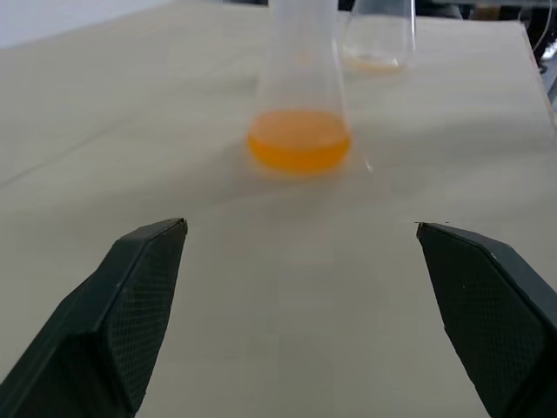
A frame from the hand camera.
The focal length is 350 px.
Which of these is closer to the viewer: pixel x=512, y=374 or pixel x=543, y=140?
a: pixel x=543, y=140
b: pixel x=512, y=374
b
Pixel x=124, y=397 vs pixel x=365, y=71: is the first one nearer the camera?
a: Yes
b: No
a
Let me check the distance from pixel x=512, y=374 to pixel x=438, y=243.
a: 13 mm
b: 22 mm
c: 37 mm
c
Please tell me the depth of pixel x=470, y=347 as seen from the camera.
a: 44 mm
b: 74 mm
b
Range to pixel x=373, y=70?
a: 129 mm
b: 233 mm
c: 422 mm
c
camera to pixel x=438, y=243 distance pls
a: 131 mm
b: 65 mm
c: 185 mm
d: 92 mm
d
